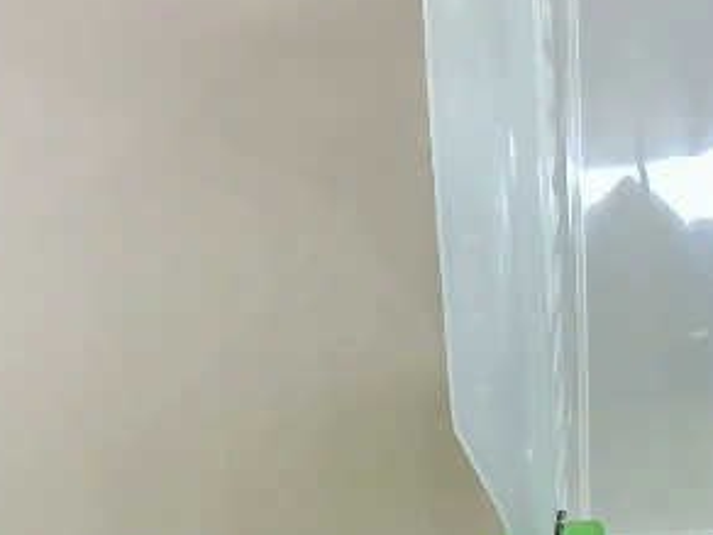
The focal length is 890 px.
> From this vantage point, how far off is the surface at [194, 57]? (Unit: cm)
22.1 cm
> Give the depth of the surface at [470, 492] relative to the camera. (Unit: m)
0.229 m
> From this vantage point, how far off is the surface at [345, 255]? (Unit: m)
0.223 m
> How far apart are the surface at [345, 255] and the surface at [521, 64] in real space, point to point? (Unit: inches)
4.8 in
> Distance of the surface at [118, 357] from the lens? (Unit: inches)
9.4 in
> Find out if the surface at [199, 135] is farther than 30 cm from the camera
no
